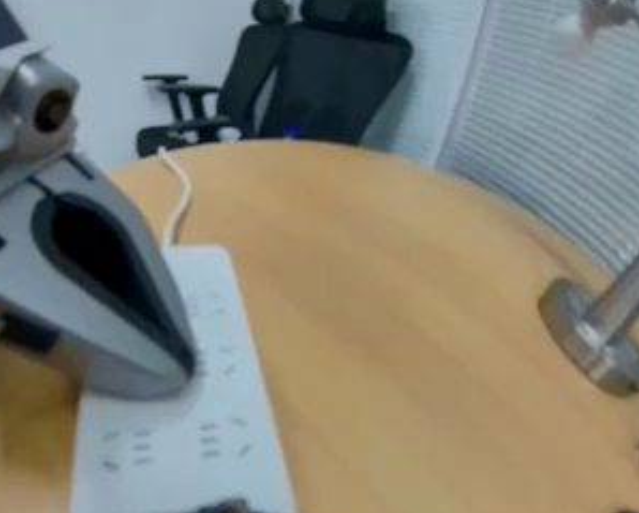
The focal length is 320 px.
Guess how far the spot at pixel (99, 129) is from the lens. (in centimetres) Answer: 156.4
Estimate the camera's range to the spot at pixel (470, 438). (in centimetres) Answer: 18.1
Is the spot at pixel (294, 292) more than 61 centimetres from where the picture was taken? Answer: no
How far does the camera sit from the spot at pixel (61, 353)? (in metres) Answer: 0.083
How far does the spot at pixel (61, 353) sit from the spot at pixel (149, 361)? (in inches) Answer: 1.3
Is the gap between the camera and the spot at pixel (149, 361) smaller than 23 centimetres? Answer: yes
